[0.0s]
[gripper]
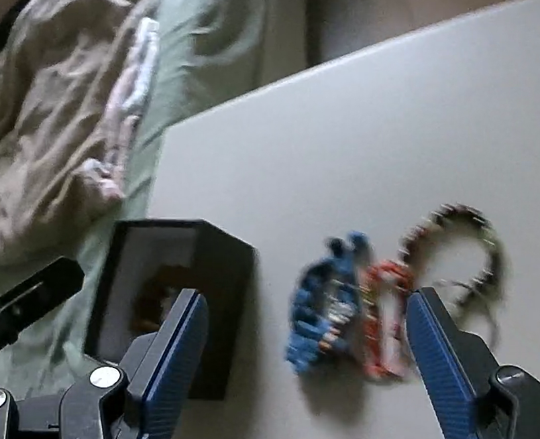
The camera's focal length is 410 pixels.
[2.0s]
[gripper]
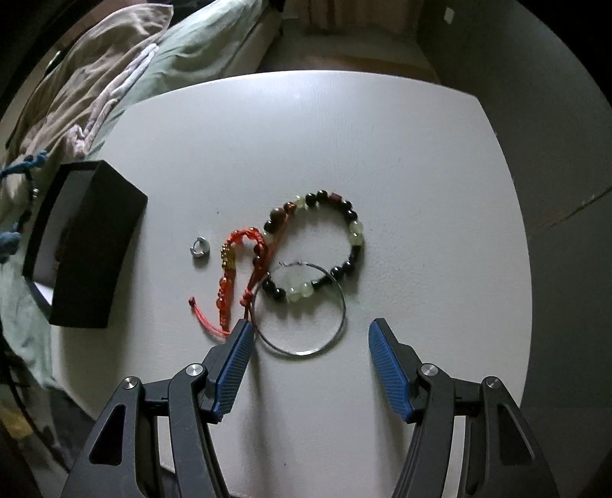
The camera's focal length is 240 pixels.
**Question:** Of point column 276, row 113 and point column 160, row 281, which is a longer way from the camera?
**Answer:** point column 276, row 113

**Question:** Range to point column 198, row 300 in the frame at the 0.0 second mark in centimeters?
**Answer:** 11.6

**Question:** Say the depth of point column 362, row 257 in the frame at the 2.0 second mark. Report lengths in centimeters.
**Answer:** 13.3

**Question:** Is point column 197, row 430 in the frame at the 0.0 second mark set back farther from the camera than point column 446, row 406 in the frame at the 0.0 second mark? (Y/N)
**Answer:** Y.

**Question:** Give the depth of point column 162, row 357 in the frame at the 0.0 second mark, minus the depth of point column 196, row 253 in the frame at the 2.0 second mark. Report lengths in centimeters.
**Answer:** -5.0

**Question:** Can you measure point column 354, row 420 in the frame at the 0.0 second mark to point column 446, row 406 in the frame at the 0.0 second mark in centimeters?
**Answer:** 14.8

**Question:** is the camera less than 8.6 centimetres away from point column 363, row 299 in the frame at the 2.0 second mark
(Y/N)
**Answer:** N.

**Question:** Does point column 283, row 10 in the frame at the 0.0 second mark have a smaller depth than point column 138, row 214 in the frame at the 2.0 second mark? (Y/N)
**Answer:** N.

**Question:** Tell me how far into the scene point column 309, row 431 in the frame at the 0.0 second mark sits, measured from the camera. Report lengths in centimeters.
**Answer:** 22.1

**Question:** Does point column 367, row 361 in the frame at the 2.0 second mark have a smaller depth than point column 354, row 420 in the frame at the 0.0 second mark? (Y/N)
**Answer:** Y.

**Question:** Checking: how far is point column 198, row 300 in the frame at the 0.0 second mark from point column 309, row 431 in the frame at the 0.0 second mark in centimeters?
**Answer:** 15.4

